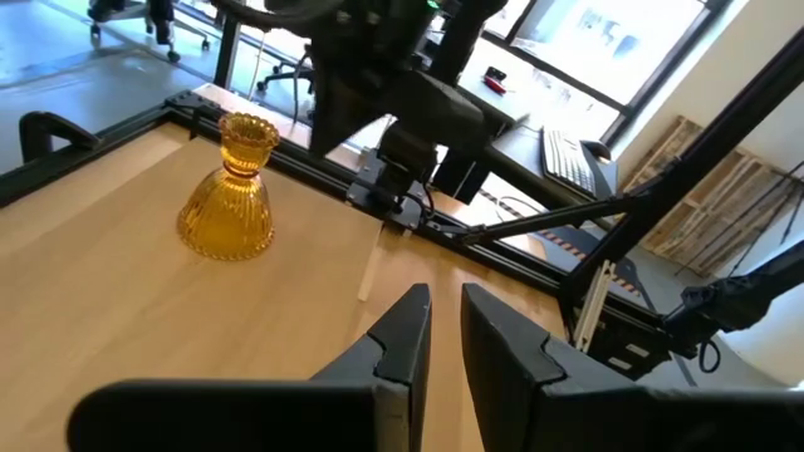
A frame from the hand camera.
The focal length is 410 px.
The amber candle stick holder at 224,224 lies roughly 22.7 cm from the fingertips.
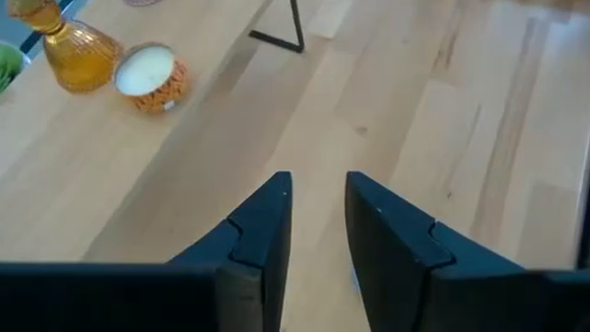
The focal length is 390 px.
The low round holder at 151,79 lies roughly 25.7 cm from the fingertips.
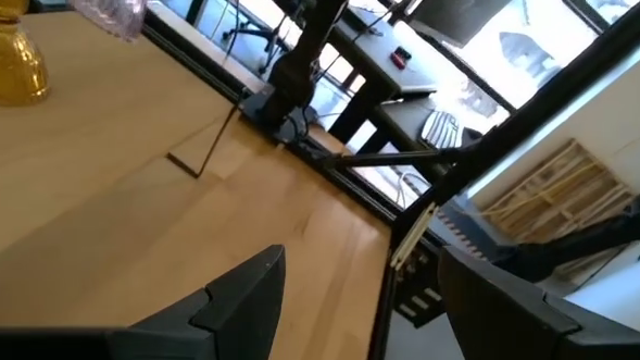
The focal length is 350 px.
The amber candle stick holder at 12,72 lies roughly 33.4 cm from the fingertips.
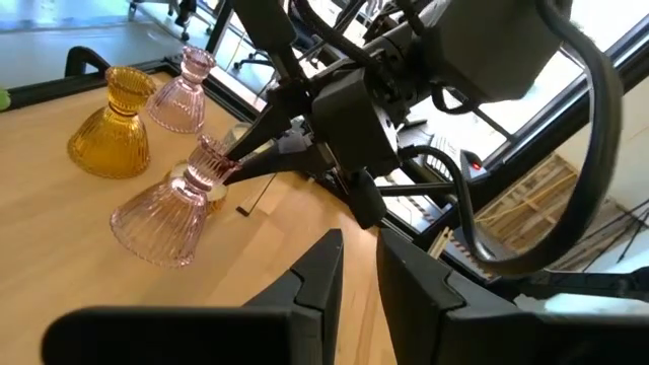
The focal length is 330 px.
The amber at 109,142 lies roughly 28.6 cm from the fingertips.
